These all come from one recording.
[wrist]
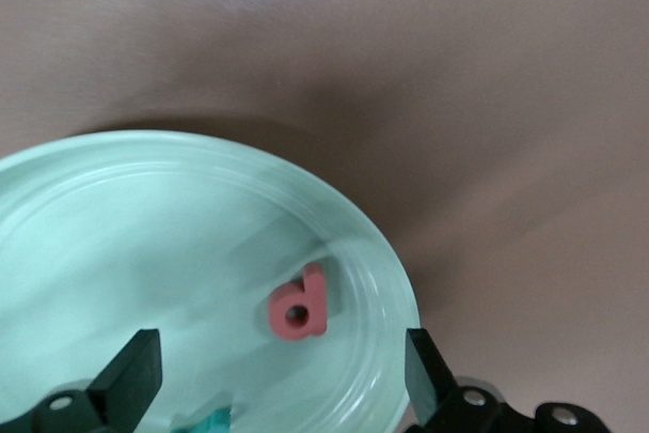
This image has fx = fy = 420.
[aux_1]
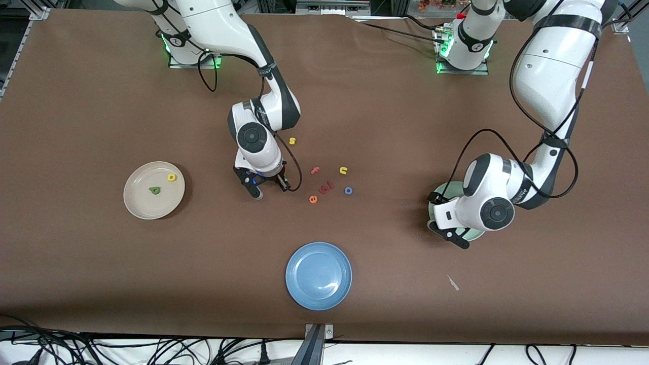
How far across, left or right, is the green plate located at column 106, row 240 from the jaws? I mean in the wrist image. left by 0.07 m
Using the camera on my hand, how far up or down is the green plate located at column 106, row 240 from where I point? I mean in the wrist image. up by 0.04 m
